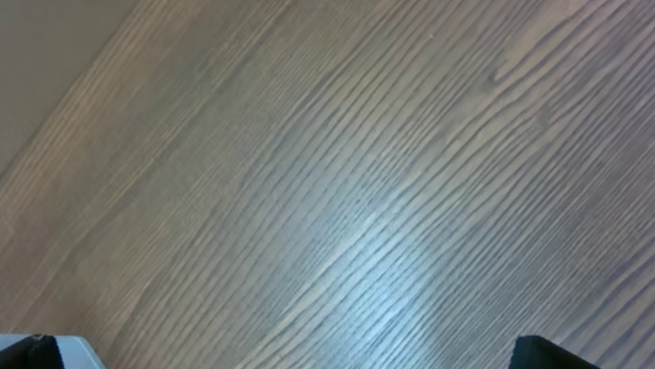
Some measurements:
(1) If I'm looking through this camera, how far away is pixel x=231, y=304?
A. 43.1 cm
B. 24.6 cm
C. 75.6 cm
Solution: A
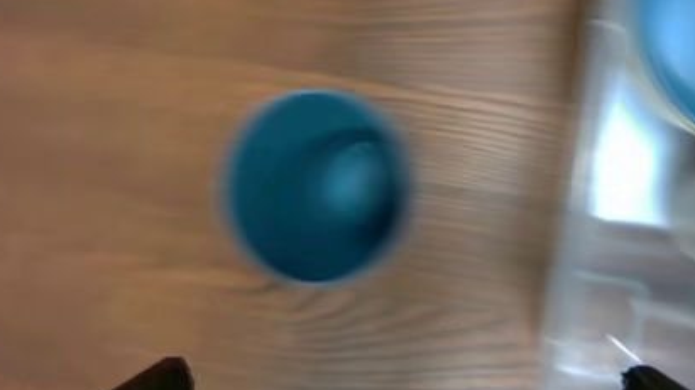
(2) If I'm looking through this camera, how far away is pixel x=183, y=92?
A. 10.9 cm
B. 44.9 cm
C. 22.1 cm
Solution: B
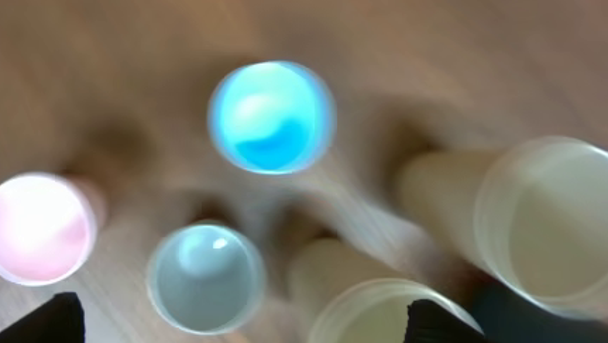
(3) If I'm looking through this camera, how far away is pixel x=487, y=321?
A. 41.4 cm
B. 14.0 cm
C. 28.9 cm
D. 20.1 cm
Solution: A
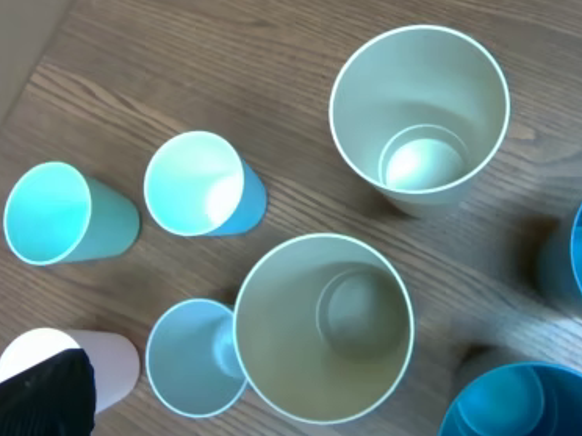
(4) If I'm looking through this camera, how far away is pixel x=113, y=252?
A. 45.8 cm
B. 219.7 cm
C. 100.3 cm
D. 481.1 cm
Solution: A
